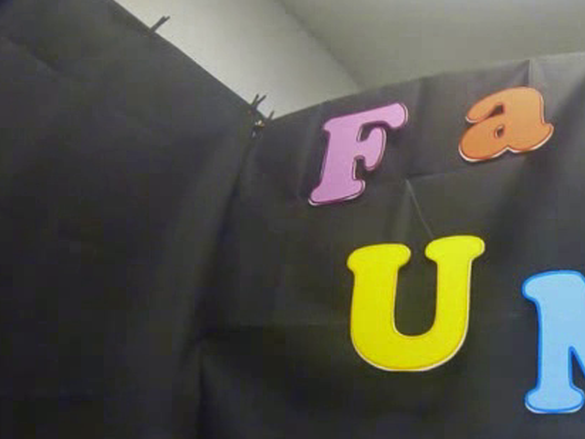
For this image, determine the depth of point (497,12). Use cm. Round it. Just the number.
224
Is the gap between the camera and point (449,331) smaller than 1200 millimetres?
yes
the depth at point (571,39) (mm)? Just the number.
2153
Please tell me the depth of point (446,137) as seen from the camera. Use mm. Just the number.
1119
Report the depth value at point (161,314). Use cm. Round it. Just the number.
119
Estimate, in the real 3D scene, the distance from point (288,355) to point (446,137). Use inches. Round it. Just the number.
28
